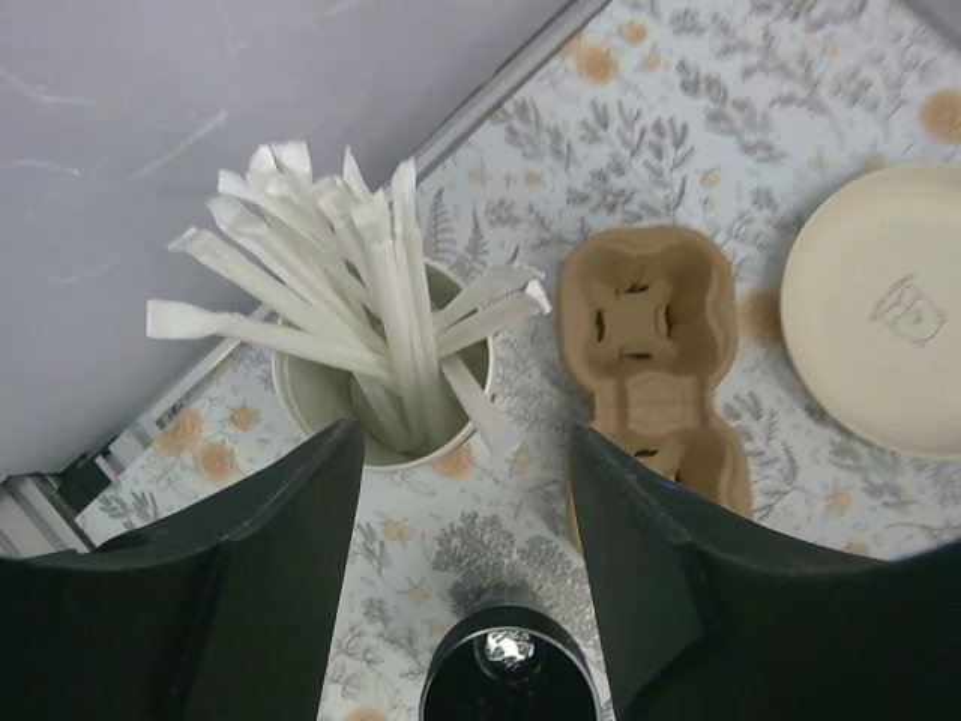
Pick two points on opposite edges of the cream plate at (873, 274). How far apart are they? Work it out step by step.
True size ≈ 18.1 cm
Edges: (870, 174), (870, 440)
Apparent size = 440 − 174 = 266 px
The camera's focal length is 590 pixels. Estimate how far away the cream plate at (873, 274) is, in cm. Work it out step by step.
Distance = focal length × true size / apparent size = 590 × 18.1 / 266 = 40.1 cm
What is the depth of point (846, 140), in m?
0.42
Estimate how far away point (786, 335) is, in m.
0.39
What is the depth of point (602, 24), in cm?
44.3
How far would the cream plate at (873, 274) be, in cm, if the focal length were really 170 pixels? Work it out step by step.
Distance = focal length × true size / apparent size = 170 × 18.1 / 266 = 11.6 cm
